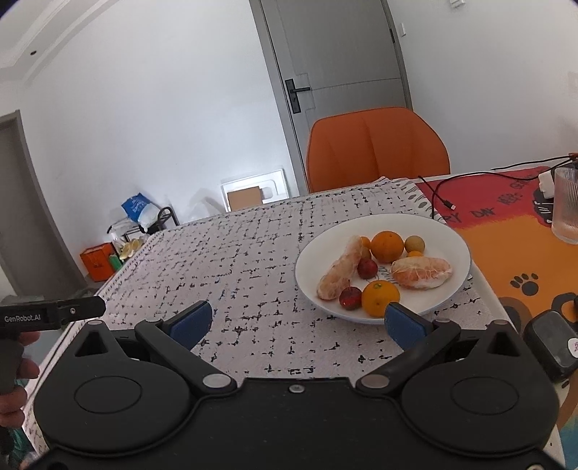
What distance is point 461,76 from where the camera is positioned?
0.841 meters

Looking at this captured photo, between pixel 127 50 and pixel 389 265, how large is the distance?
2.270 meters

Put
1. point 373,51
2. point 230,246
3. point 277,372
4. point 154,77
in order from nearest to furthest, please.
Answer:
point 277,372 < point 230,246 < point 373,51 < point 154,77

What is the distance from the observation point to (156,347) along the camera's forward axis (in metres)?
0.067

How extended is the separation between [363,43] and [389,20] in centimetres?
27.1

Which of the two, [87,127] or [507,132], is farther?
[87,127]

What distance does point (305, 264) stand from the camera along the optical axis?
32.7cm

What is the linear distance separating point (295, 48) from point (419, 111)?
0.881 meters

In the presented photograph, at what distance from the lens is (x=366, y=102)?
5.103 feet

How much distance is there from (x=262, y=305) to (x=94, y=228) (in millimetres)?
2590

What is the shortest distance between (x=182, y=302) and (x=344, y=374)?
266mm

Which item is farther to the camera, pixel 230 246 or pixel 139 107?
pixel 139 107

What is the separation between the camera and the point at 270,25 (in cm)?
132.8

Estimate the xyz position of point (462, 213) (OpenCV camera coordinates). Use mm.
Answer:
(289, -44, 407)

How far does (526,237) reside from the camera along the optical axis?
30.0cm

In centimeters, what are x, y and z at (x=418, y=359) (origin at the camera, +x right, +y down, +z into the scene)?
(3.3, 3.3, 6.3)

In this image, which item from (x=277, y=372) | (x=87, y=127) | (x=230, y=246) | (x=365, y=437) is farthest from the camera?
(x=87, y=127)

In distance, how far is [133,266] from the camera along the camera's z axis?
528 millimetres

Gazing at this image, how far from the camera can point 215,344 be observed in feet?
0.928

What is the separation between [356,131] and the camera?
82.0cm

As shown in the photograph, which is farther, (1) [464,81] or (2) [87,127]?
(2) [87,127]

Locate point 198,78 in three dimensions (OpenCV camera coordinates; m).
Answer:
(-0.669, -1.089, 1.513)

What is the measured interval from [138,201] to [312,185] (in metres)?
1.650
